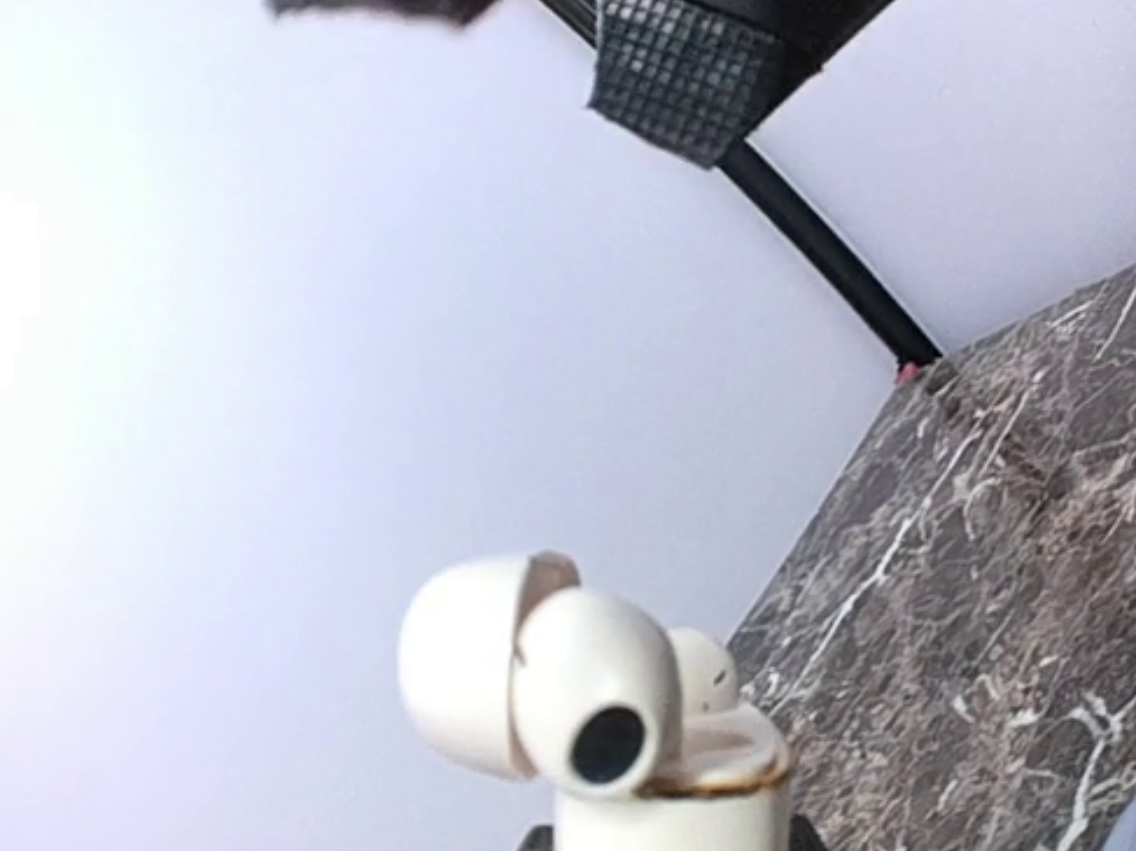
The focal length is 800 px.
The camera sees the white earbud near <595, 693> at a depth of 5.7 centimeters.
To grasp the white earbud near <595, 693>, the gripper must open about 1.3 centimeters.
